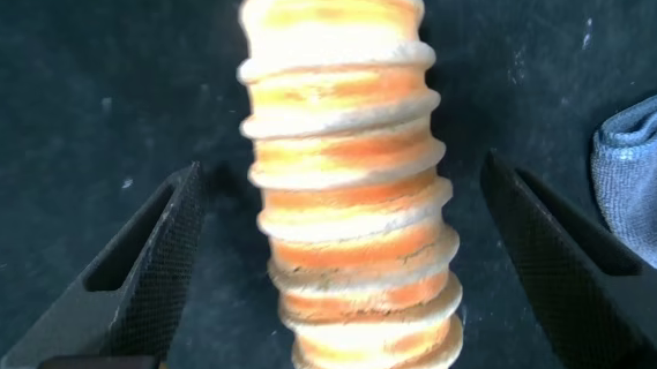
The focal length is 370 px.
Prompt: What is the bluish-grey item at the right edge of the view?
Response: It appears to be a piece of woven fabric, only partly in view.

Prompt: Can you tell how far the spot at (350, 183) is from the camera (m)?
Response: 0.103 m

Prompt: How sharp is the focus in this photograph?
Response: The photograph is somewhat soft and blurry rather than crisply focused.

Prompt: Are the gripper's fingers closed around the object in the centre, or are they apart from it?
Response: The fingers are open, with a visible gap on each side of the central object.

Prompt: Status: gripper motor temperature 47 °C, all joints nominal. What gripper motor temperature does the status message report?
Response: The status message reports a gripper motor temperature of 47 °C.

